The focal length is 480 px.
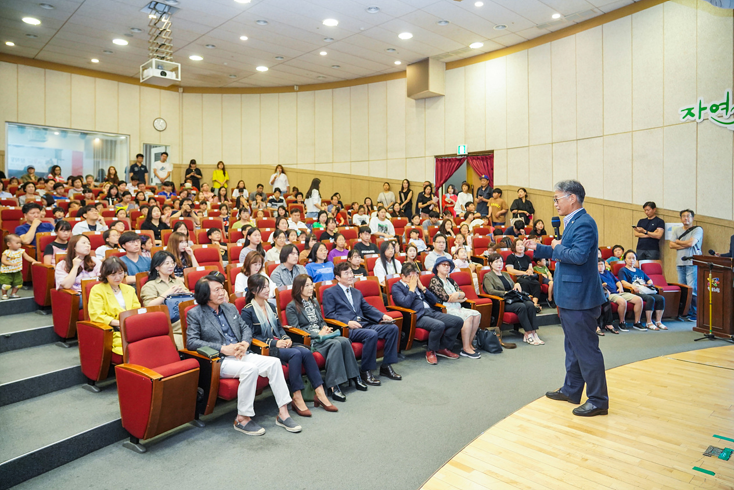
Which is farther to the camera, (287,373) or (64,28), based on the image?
(64,28)

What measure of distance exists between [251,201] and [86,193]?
2.85 meters

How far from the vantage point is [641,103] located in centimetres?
746

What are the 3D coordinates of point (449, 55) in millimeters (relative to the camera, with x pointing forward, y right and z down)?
(9727, 1678, -3840)

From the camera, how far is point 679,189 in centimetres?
708

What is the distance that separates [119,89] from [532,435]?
39.7ft

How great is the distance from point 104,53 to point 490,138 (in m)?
7.99

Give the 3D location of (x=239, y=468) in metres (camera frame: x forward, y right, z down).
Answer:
(2.61, -0.69, 1.21)

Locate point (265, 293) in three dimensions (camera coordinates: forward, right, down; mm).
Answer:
(3611, -767, 363)

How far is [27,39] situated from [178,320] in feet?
27.8

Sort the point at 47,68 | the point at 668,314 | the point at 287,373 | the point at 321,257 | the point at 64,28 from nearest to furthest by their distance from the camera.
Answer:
the point at 287,373
the point at 321,257
the point at 668,314
the point at 64,28
the point at 47,68

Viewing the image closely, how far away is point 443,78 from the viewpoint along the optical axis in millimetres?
10250

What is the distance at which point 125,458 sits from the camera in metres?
2.70

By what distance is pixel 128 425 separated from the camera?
9.17 feet

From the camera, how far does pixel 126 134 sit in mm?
11547

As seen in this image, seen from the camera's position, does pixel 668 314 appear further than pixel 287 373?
Yes

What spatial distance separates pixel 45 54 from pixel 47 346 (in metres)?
8.76

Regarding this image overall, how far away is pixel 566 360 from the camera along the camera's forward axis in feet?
10.3

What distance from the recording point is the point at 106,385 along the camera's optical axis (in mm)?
3391

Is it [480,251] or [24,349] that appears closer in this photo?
[24,349]

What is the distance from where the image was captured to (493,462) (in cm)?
247

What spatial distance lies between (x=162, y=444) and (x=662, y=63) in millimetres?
8116

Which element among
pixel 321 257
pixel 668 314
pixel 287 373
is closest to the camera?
pixel 287 373
